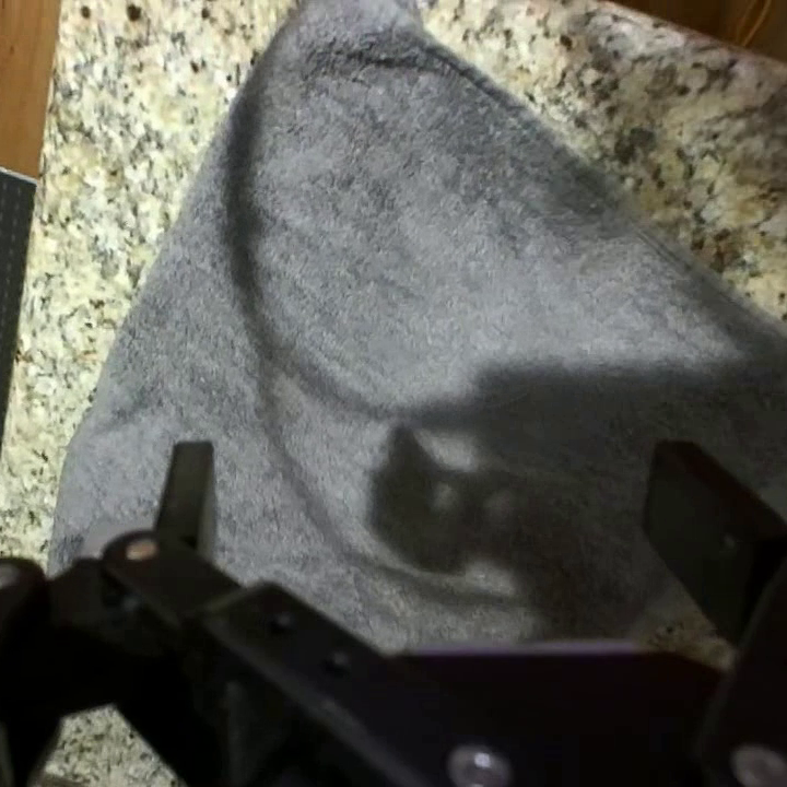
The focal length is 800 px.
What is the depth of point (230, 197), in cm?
37.5
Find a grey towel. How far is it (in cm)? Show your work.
Position in the image: (430, 337)
Edges: (169, 236), (637, 619)
Apparent span = sqrt((637 - 169)**2 + (619 - 236)**2) = 605 px
Real span ~ 32.2 cm
Distance from the camera = focal length * real span / apparent span = 800 * 32.2 / 605 = 42.6 cm
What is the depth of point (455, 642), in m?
0.468
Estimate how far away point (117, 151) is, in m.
0.381
